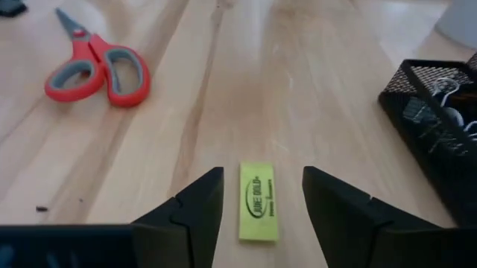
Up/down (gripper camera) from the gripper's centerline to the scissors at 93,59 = Up
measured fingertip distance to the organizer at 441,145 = 121 millimetres
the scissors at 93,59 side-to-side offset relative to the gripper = Left 130 millimetres
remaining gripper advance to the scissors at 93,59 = 108 millimetres
